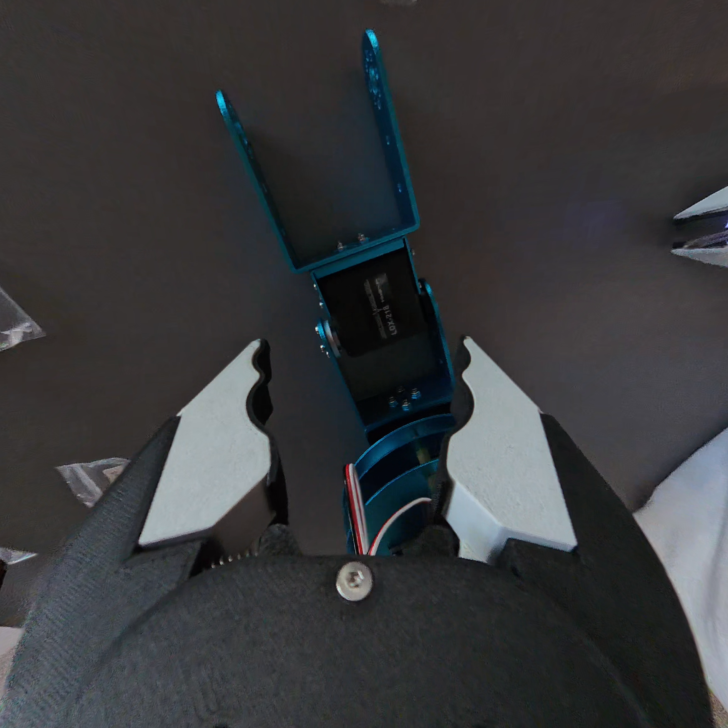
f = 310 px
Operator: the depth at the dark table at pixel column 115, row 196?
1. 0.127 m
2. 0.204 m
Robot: 1
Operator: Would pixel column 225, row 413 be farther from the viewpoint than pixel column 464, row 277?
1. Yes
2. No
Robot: 2
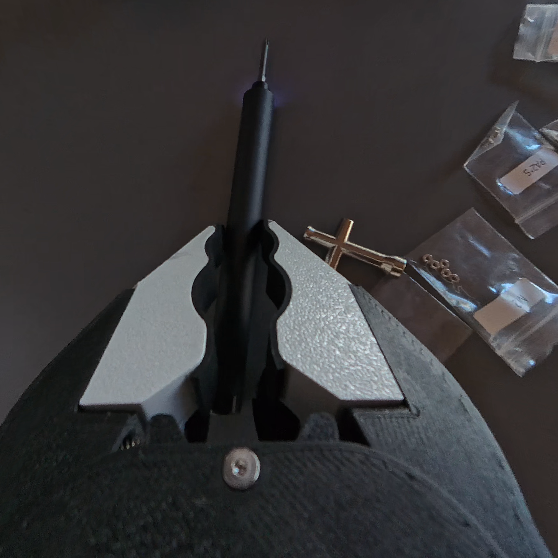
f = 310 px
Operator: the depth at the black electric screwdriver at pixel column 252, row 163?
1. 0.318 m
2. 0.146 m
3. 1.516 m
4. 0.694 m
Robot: 2
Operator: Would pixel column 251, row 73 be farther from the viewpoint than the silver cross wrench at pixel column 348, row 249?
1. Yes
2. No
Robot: 1
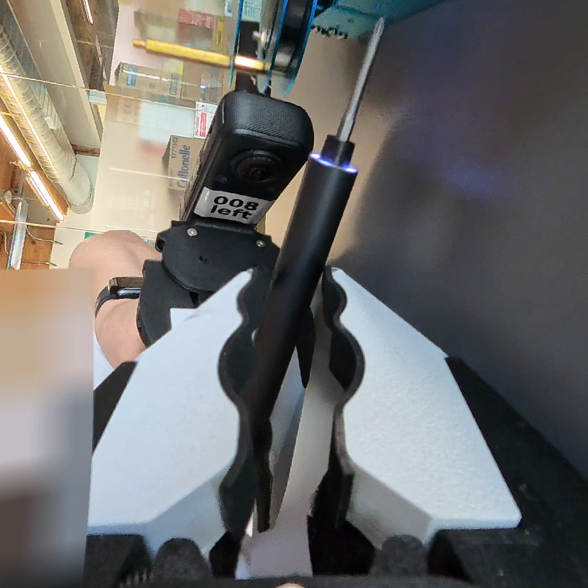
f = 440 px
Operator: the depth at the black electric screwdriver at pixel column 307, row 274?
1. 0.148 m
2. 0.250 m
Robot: 1
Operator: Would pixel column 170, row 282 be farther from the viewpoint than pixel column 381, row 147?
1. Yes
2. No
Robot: 1
